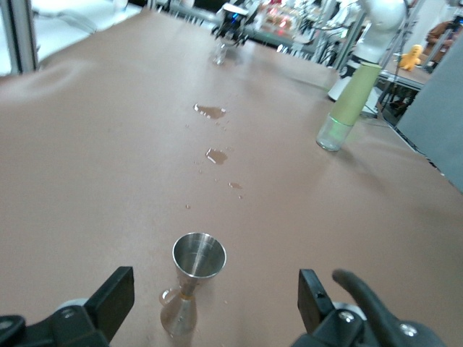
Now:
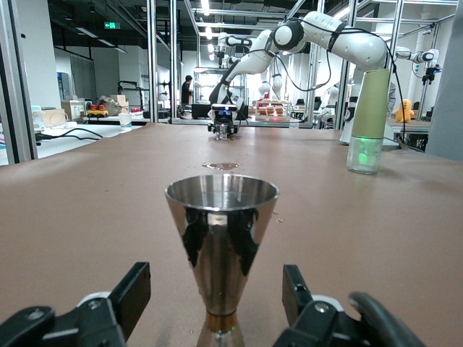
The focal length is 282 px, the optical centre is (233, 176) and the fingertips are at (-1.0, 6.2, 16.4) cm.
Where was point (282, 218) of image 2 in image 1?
[243, 194]
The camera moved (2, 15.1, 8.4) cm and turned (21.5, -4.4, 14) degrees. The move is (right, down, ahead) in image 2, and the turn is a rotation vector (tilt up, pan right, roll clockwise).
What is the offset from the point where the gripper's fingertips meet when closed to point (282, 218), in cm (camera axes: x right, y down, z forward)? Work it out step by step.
Same point in image 1: (243, 194)
Lens distortion: small
Corrected for the turn = (243, 194) rotated by (-21.5, 4.4, -14) degrees = (285, 301)
Parallax in y = 301 - 218 = 83 px
Pixels from centre = 301 - 176 = 125 px
Depth = (focal length · move down - pixels from centre · move ahead) / parallax = (282 · 15.1 - 125 · 8.4) / 83 = (4258.2 - 1050) / 83 = 3208.2 / 83 = 38.7 cm
Right of the camera = (x - centre x) · depth / focal length = (282 - 233) · 38.7 / 282 = 6.7 cm
Down from the camera = (y - centre y) · depth / focal length = (218 - 176) · 38.7 / 282 = 5.8 cm
From the fingertips = (right, down, depth) - fingertips = (6.7, 5.8, 38.7) - (-1.0, 6.2, 16.4) = (7.7, -0.4, 22.3) cm
If I closed now, would that point be between the fingertips? no
